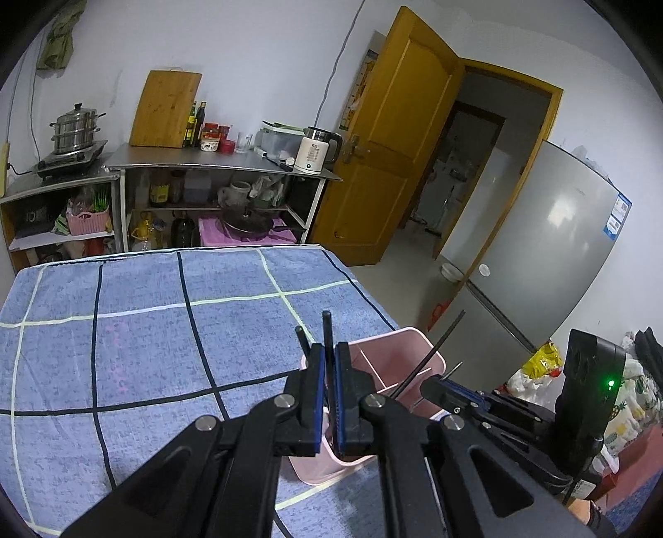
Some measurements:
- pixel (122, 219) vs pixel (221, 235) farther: pixel (221, 235)
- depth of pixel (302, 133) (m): 1.2
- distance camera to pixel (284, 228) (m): 1.3
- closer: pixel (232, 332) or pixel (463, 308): pixel (232, 332)
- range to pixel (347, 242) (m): 1.9
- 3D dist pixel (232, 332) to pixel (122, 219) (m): 1.0
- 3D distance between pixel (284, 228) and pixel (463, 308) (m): 1.0
